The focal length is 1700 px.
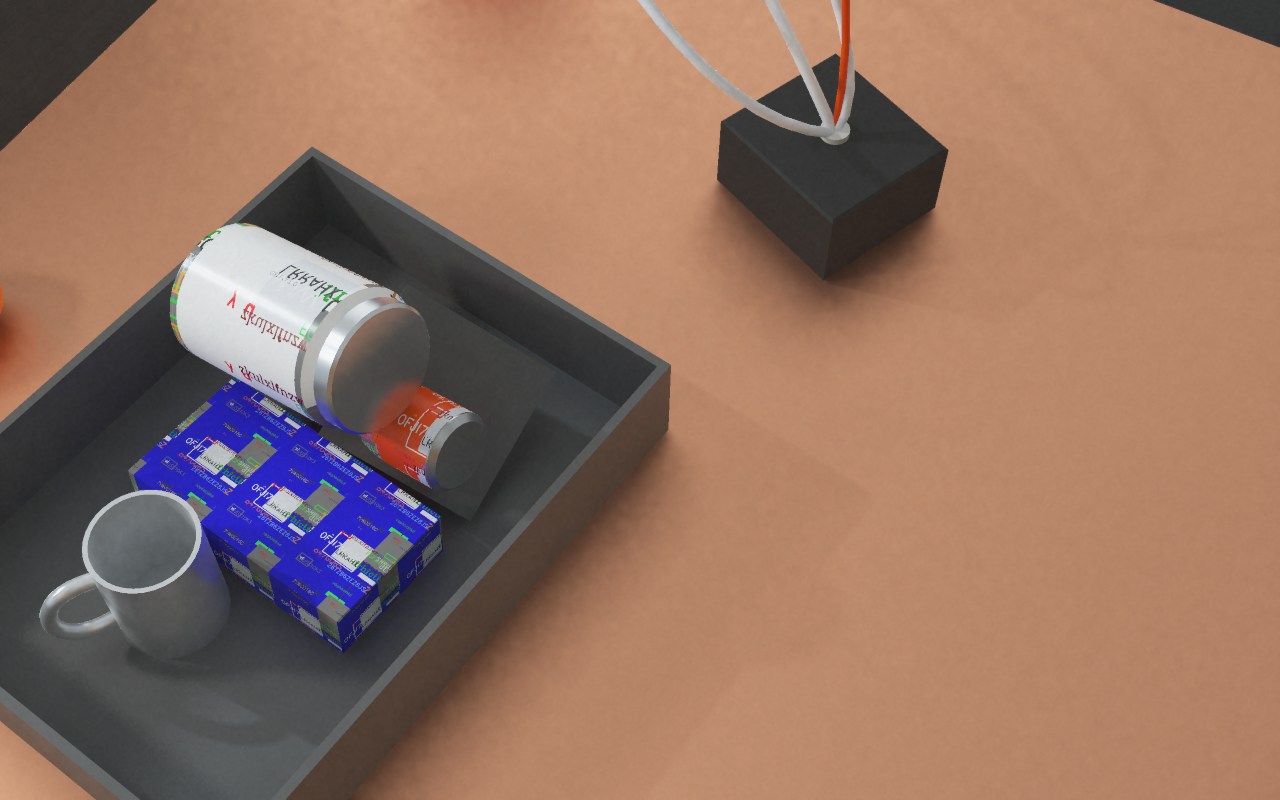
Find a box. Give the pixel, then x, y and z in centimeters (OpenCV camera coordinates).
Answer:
(294, 512), at (-20.9, 6.8, 102.7)

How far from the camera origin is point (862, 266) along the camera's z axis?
119.1 centimetres

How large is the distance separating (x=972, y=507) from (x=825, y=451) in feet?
0.330

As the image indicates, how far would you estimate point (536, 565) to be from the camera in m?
1.037

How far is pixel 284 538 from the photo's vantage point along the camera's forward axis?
1.016m

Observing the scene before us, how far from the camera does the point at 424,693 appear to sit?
99.0 centimetres

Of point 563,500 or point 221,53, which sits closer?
point 563,500

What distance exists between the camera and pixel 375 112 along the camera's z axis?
1.267 metres

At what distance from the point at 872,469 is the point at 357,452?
12.97 inches

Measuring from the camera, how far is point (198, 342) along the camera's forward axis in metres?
1.026

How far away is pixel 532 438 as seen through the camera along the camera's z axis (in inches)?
43.59

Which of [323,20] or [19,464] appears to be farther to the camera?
[323,20]

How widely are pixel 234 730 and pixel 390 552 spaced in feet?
0.449

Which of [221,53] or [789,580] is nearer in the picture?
[789,580]

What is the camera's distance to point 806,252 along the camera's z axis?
3.872ft

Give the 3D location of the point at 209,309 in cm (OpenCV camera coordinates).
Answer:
(-25.6, -5.4, 100.8)

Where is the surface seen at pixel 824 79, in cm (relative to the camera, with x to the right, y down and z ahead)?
(13.0, -22.7, 120.0)

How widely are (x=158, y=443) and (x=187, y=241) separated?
0.202m
